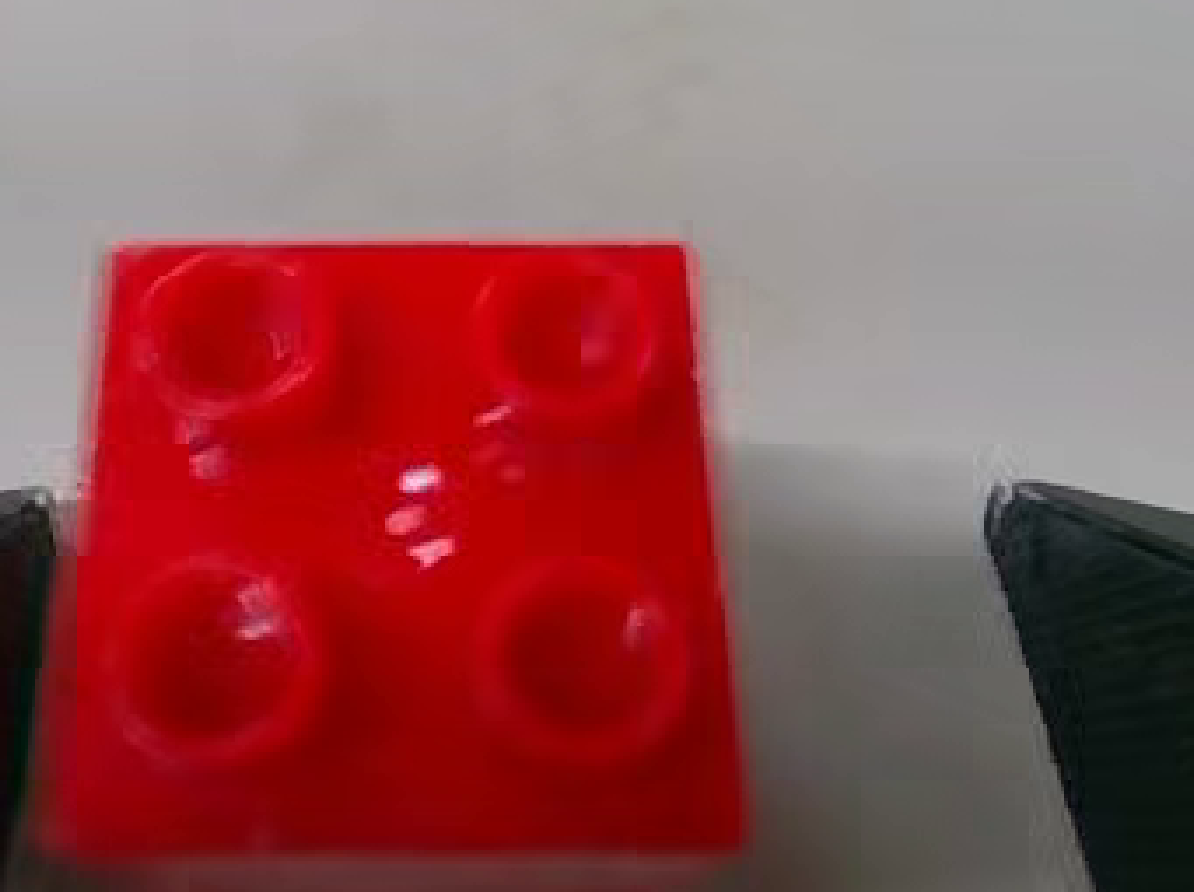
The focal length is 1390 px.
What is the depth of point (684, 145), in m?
0.117
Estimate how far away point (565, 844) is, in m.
0.065
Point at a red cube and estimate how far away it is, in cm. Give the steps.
Pixel: (393, 666)
Edge pixels: (71, 587), (719, 587)
Size in pixels = 719 - 71 = 648 px
Physical size ≈ 3.3 cm
Depth = focal length × physical size / size in pixels = 1390 × 3.3 / 648 = 7.1 cm
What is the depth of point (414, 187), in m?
0.115
